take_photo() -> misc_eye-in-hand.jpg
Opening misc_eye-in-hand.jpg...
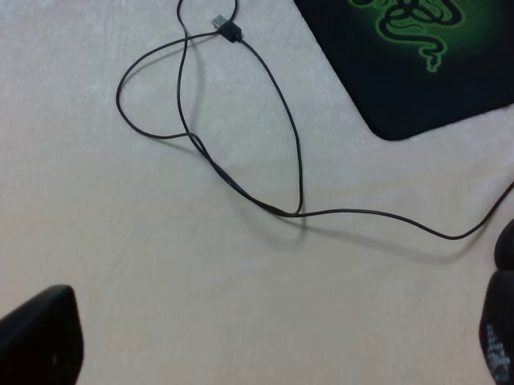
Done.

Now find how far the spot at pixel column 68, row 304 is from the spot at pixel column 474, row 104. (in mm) 403
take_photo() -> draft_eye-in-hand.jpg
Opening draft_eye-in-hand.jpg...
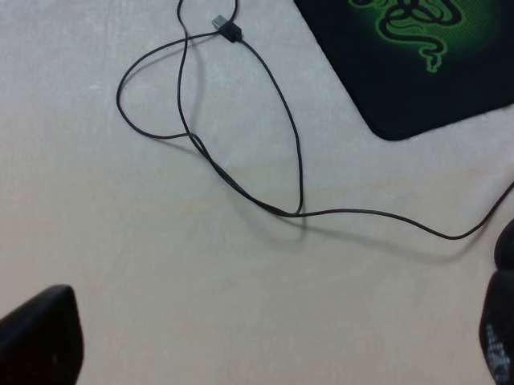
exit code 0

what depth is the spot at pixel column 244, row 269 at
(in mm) 352
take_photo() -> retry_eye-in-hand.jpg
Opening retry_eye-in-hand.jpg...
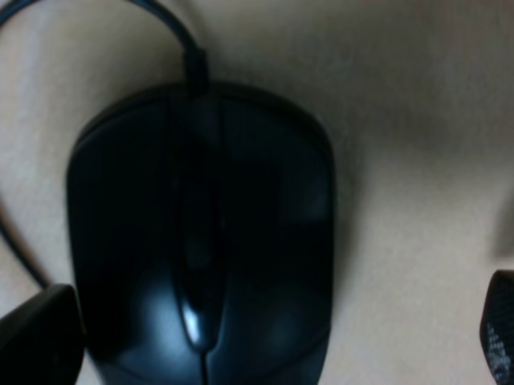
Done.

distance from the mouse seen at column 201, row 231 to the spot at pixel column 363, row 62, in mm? 53
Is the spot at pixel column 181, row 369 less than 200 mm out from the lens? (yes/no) yes
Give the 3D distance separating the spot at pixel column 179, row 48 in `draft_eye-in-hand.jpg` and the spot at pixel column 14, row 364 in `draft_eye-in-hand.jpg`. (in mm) 406
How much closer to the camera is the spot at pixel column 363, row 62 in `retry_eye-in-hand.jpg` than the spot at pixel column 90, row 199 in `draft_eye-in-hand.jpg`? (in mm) 270
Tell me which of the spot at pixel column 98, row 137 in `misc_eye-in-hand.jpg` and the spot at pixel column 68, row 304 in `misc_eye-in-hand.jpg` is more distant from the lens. spot at pixel column 98, row 137 in `misc_eye-in-hand.jpg`
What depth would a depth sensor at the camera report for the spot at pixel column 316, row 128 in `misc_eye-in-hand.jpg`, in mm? 416
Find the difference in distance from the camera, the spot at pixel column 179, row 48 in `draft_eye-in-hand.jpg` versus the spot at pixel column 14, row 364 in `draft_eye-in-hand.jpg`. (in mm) 367
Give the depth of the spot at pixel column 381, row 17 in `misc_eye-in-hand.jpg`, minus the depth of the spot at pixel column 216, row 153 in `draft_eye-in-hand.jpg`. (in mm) 79
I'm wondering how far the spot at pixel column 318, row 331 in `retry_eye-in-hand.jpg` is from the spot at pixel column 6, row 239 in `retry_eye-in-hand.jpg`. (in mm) 89
